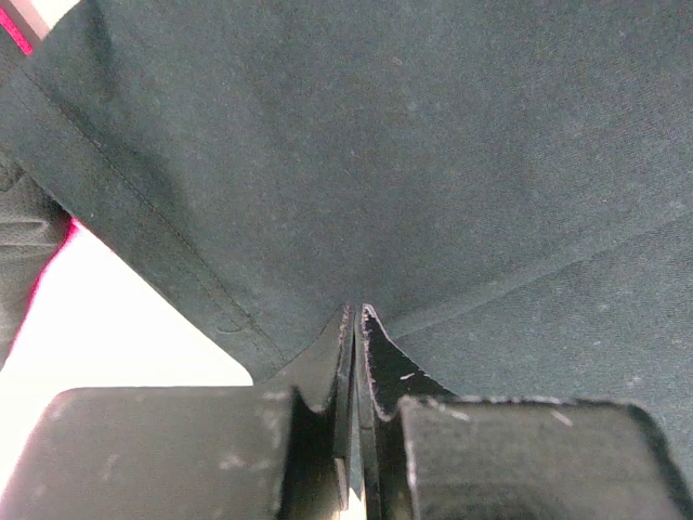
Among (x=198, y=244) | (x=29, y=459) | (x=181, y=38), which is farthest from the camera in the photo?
(x=198, y=244)

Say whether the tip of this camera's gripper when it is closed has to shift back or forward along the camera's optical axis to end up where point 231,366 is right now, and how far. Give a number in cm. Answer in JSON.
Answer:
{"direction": "forward", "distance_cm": 6.3}

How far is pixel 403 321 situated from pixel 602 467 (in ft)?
0.420

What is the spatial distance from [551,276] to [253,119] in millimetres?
109

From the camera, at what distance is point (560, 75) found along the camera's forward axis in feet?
0.345

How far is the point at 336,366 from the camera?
0.294 ft

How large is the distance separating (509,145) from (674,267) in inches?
2.23

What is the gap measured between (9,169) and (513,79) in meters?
0.158

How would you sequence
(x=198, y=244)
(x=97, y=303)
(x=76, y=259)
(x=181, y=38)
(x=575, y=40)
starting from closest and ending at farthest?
(x=575, y=40)
(x=181, y=38)
(x=198, y=244)
(x=76, y=259)
(x=97, y=303)

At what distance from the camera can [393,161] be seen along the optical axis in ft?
0.433

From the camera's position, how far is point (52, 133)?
142 mm

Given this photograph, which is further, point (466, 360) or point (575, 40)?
point (466, 360)

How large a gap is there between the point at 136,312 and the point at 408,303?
15.0 centimetres

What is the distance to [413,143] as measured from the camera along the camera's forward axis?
0.127 m

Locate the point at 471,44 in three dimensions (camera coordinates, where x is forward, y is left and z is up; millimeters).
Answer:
(109, -31, 56)

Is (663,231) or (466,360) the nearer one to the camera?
(663,231)

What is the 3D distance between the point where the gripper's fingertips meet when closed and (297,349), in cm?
4.4

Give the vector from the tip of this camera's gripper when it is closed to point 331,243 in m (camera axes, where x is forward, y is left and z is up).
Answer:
(0.004, 0.008, 0.025)

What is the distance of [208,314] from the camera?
175 millimetres

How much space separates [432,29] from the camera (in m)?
0.111

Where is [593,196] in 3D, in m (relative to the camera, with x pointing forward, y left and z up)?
(0.115, -0.066, 0.018)

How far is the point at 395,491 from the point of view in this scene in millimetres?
42

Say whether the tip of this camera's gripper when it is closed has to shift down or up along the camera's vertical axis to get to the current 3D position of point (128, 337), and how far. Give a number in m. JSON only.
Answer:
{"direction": "down", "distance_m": 0.024}

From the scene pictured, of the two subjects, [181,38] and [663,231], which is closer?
[663,231]

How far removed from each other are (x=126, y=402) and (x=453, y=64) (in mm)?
112

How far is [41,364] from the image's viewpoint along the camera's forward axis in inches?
11.43

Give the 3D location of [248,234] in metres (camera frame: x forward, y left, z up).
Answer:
(0.161, 0.039, 0.010)
